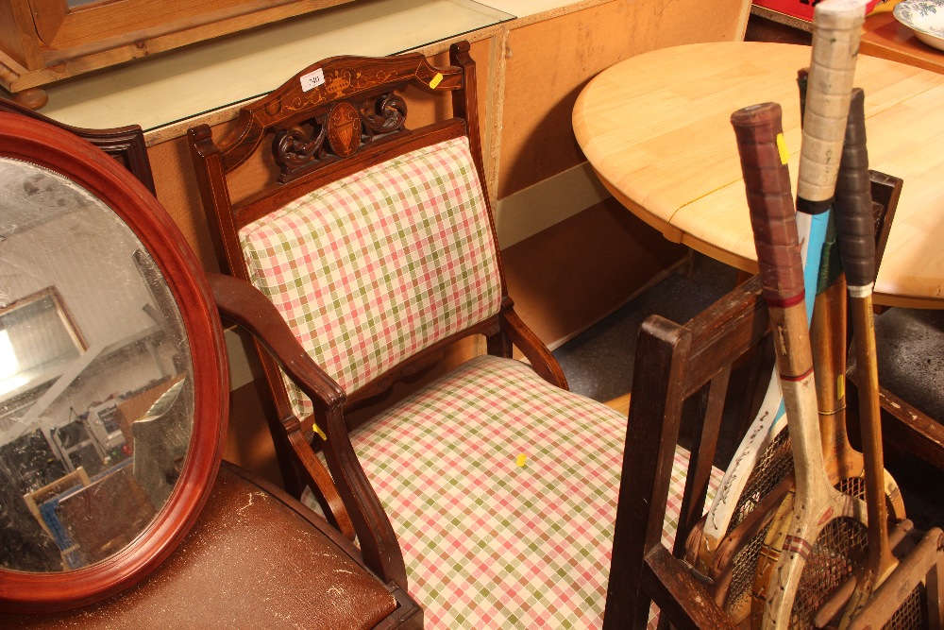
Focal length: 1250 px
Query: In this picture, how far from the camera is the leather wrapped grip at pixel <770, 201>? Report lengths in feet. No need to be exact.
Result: 4 ft
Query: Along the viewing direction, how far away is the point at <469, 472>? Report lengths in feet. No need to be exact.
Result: 5 ft
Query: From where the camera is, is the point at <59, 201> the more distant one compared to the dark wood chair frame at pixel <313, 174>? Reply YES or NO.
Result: NO
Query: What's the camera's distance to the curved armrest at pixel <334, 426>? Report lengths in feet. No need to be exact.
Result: 5 ft
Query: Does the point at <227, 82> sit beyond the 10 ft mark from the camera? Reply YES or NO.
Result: NO
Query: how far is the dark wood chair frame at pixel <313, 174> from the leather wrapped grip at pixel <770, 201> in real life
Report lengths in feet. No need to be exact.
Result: 2 ft
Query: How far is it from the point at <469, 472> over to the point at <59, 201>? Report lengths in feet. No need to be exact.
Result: 2 ft
